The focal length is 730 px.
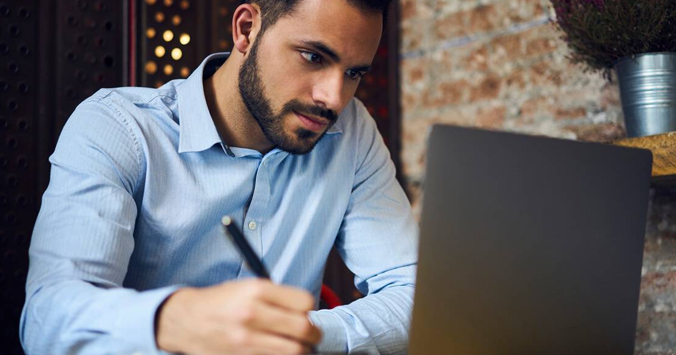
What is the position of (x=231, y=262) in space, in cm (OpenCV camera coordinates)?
(-19, 15, 129)

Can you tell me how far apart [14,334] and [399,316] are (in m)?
0.93

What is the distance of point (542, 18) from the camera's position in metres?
1.92

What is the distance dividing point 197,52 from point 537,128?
3.03 ft

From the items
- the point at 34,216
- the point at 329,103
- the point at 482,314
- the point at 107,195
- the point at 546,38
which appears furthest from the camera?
the point at 546,38

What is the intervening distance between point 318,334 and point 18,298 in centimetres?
109

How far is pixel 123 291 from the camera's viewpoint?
83 centimetres

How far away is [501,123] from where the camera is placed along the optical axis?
2.02 m

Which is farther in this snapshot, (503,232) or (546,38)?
(546,38)

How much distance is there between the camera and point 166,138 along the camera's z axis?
1.23 meters

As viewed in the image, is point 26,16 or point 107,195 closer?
point 107,195

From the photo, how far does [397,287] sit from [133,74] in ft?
3.02

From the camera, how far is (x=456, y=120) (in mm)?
2131

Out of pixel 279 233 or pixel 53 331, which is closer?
pixel 53 331

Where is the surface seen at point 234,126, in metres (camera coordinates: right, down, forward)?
(-0.20, -0.10, 1.37)

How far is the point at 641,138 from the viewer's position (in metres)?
1.40

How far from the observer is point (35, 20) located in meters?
1.64

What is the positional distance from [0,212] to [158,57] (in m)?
0.53

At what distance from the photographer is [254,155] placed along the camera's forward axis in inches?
51.5

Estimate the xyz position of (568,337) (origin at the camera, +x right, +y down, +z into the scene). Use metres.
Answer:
(0.28, 0.19, 0.87)

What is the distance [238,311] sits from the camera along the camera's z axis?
692mm

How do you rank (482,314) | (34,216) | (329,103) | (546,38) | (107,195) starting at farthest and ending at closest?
1. (546,38)
2. (34,216)
3. (329,103)
4. (107,195)
5. (482,314)

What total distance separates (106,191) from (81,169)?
6cm
